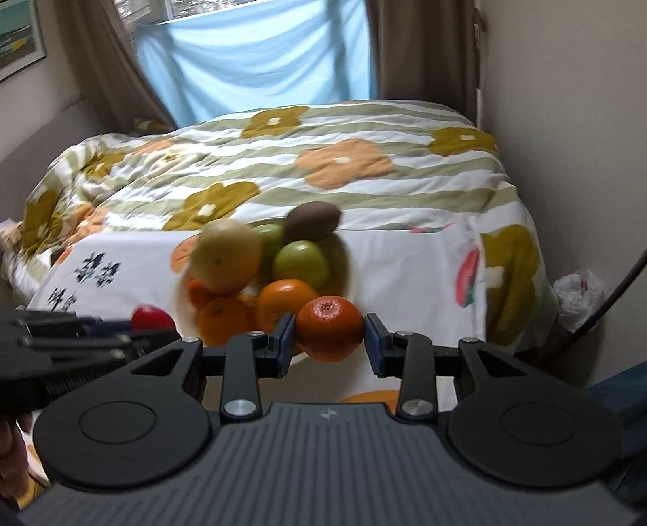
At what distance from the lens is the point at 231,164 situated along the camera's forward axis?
0.978 m

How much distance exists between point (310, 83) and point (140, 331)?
1582mm

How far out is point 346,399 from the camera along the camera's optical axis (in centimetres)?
23.7

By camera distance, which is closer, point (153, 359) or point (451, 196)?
point (153, 359)

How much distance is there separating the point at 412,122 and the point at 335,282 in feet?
3.020

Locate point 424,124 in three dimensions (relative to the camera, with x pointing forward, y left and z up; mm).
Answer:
(998, -355, 460)

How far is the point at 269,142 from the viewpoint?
40.92 inches

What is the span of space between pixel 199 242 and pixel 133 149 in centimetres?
133.4

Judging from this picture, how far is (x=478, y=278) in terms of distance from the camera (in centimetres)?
26.3

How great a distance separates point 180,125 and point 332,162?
1.308 meters

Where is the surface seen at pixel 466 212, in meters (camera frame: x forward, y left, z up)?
(0.638, -0.320, 0.086)

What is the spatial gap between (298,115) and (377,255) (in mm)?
979

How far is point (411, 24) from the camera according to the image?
100.7 centimetres

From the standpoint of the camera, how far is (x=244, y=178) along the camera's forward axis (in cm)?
87.5

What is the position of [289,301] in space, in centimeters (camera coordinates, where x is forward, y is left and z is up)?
(24.6, 3.2, -4.2)

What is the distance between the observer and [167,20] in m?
1.134

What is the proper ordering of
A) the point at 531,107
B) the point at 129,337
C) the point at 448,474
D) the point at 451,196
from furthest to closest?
the point at 531,107, the point at 451,196, the point at 129,337, the point at 448,474

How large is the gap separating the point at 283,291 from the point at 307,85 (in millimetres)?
1499

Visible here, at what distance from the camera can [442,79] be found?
1.188m

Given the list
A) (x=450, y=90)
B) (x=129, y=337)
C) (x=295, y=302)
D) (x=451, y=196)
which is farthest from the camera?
(x=450, y=90)

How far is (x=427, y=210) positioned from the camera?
661 millimetres

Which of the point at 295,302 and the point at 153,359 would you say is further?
the point at 295,302

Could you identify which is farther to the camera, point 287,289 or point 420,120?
point 420,120
